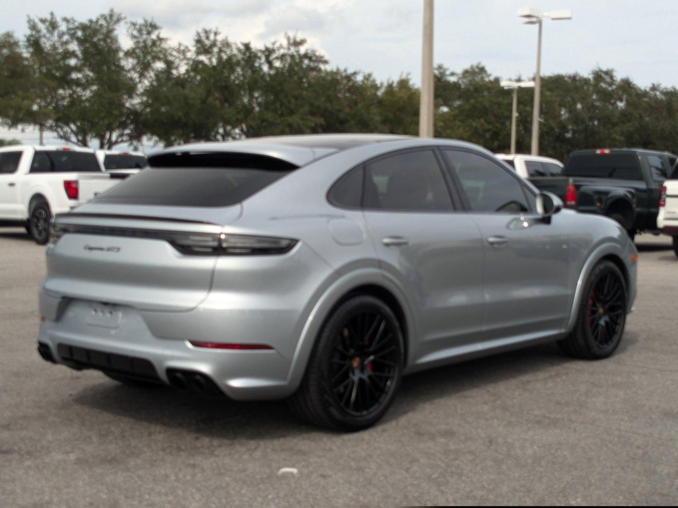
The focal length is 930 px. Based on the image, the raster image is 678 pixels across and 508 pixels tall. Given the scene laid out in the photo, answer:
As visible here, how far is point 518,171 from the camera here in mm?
18047

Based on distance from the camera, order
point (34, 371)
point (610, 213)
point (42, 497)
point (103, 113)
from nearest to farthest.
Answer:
point (42, 497) → point (34, 371) → point (610, 213) → point (103, 113)

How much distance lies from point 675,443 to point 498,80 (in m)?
68.7

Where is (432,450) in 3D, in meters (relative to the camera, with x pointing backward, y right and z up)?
(-4.62, 0.46, -0.98)

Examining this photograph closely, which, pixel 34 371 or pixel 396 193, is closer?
pixel 396 193

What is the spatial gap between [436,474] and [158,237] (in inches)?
69.2

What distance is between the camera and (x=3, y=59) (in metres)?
44.5

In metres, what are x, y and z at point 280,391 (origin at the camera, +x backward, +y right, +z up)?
(-4.59, -0.29, -0.68)

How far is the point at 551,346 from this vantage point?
24.8ft

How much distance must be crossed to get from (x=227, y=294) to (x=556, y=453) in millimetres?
1792

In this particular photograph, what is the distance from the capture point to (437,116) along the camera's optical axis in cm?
5741

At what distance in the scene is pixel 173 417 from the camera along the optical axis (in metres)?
5.24

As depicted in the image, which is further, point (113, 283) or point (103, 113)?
point (103, 113)

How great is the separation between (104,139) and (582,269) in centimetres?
4408

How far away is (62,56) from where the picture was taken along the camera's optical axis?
4697 cm

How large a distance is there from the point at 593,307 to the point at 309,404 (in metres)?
3.01

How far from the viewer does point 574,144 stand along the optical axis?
6681cm

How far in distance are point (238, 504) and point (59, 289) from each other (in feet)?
5.86

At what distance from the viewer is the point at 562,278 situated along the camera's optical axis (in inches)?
257

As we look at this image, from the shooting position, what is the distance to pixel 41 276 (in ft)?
39.8

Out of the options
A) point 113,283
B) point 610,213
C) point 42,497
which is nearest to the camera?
point 42,497

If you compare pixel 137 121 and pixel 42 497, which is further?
pixel 137 121

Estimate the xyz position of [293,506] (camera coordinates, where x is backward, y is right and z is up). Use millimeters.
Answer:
(-3834, -187, -1046)
